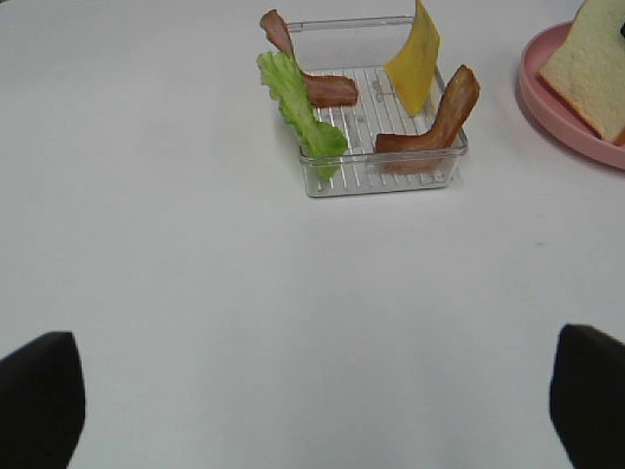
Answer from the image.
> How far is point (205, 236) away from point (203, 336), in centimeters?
Approx. 8.8 cm.
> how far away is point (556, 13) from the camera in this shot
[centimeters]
Approx. 66.1 cm.
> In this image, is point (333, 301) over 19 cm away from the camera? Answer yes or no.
Yes.
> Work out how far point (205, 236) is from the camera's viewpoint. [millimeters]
Approx. 455 mm.
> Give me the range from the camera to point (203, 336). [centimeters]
Approx. 39.9 cm.
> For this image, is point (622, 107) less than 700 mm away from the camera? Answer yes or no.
Yes.
